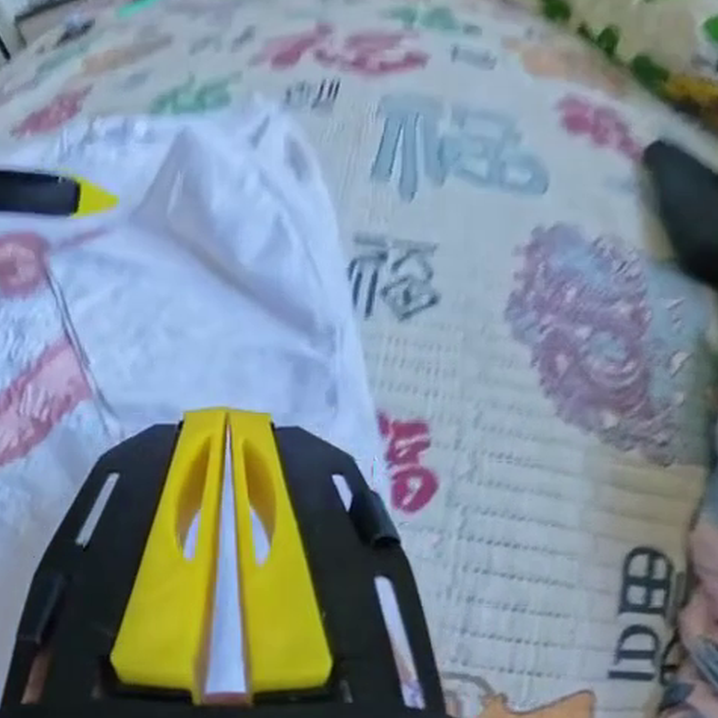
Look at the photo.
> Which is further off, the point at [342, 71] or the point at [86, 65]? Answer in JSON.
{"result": "point at [86, 65]"}
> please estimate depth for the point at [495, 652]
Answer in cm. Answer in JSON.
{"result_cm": 16.7}
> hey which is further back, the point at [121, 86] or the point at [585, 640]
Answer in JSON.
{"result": "point at [121, 86]"}
